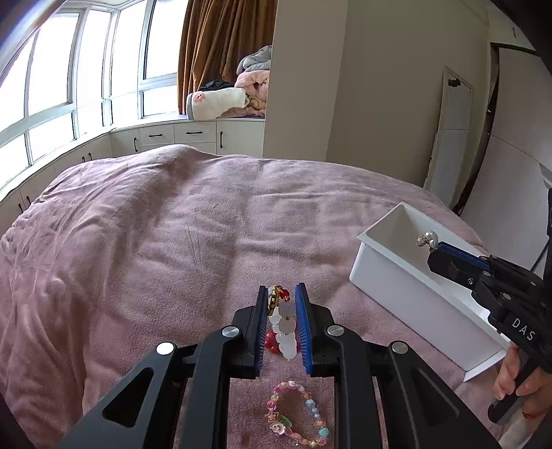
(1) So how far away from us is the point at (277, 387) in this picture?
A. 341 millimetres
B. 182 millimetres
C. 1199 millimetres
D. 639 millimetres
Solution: B.
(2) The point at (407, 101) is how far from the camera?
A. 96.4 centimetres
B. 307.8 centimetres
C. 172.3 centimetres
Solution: A.
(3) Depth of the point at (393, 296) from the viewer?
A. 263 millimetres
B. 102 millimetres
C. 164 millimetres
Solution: A.
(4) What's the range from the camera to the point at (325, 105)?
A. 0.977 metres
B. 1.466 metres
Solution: A.
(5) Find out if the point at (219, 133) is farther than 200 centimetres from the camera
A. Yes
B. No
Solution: B.
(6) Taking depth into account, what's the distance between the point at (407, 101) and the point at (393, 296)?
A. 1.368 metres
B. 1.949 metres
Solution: A.
